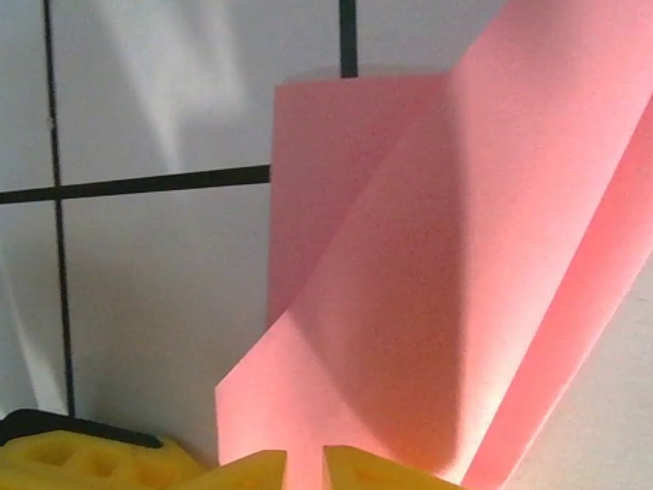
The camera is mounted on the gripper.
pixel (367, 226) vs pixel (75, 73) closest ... pixel (367, 226)
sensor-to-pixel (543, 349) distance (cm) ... 9
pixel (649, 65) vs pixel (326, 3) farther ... pixel (326, 3)
